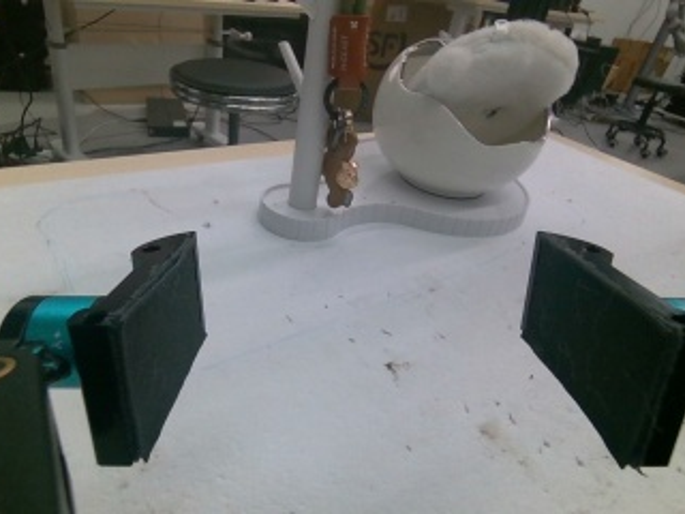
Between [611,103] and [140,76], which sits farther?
[611,103]

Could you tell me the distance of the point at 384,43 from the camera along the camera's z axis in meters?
2.360

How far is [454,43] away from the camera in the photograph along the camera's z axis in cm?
30.9

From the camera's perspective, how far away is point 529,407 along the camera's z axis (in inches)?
8.66

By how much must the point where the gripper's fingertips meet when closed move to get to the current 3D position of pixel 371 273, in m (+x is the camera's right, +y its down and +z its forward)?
(0.013, 0.003, 0.177)

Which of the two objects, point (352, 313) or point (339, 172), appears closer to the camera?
point (352, 313)

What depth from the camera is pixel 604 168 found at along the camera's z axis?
0.574 metres

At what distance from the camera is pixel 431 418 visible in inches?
8.01

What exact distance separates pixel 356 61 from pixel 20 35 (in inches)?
95.77

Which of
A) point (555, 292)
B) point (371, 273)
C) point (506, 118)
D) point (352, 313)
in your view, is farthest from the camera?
point (506, 118)

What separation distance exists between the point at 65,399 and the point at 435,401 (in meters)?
0.156

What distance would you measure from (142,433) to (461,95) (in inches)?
11.91

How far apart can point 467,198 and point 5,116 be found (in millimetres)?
2140

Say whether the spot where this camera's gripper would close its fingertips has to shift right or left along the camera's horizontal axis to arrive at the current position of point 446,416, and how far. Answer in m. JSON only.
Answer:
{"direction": "right", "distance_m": 0.041}

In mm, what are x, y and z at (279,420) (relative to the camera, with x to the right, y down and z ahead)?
(-26, 67, 188)

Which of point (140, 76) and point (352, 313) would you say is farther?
point (140, 76)

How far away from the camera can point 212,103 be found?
39.99 inches

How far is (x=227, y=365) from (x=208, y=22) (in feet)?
6.105

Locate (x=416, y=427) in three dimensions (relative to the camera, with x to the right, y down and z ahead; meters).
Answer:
(0.031, 0.072, 0.198)

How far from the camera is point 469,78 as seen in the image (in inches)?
12.08

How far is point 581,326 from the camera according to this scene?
90 mm

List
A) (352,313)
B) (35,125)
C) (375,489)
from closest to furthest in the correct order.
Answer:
(375,489), (352,313), (35,125)

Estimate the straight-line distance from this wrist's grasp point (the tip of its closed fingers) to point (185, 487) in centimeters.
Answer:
10.4

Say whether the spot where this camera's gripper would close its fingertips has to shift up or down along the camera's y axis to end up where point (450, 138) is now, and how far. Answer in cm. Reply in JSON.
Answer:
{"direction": "up", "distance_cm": 8.9}

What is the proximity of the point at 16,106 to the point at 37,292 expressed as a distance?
88.12 inches

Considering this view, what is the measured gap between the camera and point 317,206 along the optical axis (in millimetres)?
322

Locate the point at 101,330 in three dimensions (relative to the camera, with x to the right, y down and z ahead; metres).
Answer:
(-0.035, 0.011, 0.065)
